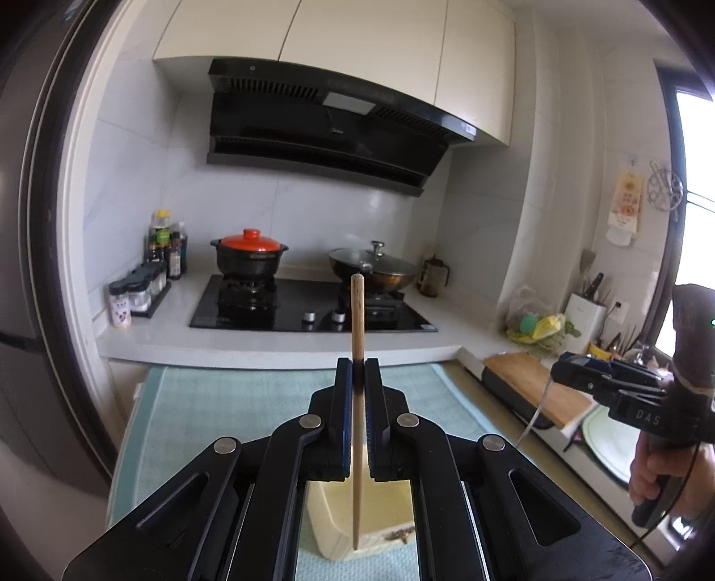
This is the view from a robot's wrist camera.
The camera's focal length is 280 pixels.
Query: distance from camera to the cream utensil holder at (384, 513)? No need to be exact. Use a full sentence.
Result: The cream utensil holder at (384, 513) appears at a camera distance of 13 inches.
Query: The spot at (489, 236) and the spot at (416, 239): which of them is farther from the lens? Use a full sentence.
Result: Of the spot at (489, 236) and the spot at (416, 239), the more distant from the viewpoint is the spot at (416, 239).
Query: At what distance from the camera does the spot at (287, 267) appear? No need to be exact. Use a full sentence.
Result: Measured from the camera, the spot at (287, 267) is 45 inches away.
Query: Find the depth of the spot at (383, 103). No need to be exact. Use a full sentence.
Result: From the viewpoint of this photo, the spot at (383, 103) is 27 inches away.
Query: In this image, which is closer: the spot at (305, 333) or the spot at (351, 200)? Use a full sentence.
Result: Measured from the camera, the closer of the spot at (305, 333) and the spot at (351, 200) is the spot at (305, 333).
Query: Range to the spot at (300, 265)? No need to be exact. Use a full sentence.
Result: In camera coordinates, the spot at (300, 265) has a depth of 46 inches.
